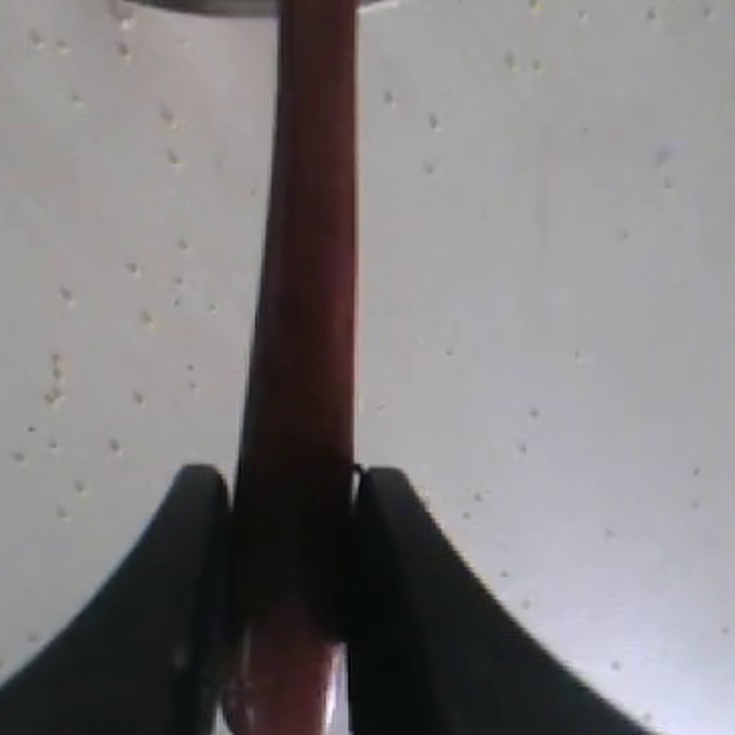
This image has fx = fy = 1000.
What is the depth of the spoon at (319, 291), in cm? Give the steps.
Actual size ≈ 1.1 cm
Edges: (259, 288), (354, 293)
Size in pixels = √((354 - 259)² + (293 - 288)²) = 95 px
Distance = focal length × actual size / size in pixels = 1000 × 1.1 / 95 = 11.6 cm
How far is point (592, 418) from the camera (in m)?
0.278
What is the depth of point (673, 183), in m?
0.253
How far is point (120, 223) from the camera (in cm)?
21.2
